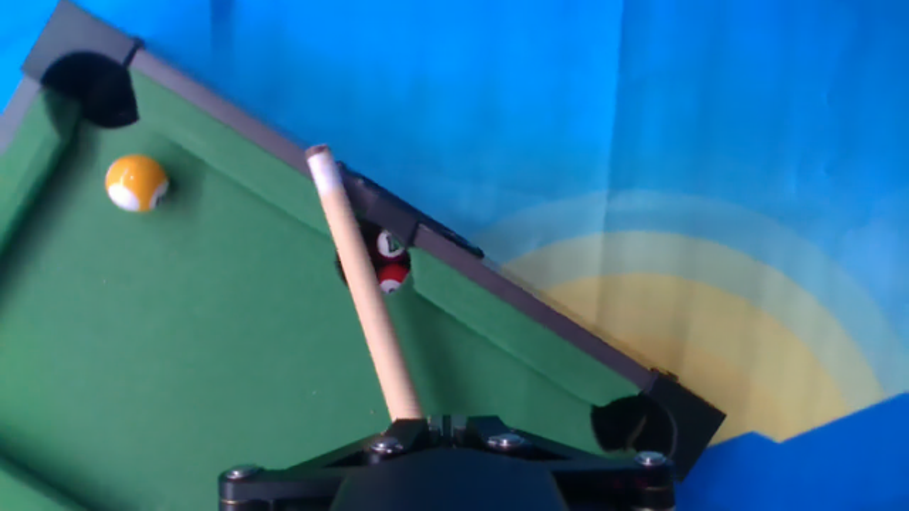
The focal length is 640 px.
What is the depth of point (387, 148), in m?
0.358
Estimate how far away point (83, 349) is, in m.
0.310
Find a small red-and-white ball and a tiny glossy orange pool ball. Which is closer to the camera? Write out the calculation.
Small red-and-white ball: at (392, 276), depth ~ 32.9 cm
Tiny glossy orange pool ball: at (138, 180), depth ~ 28.3 cm
Depths: 28.3 < 32.9
Closer to the camera: tiny glossy orange pool ball
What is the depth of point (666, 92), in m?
0.356
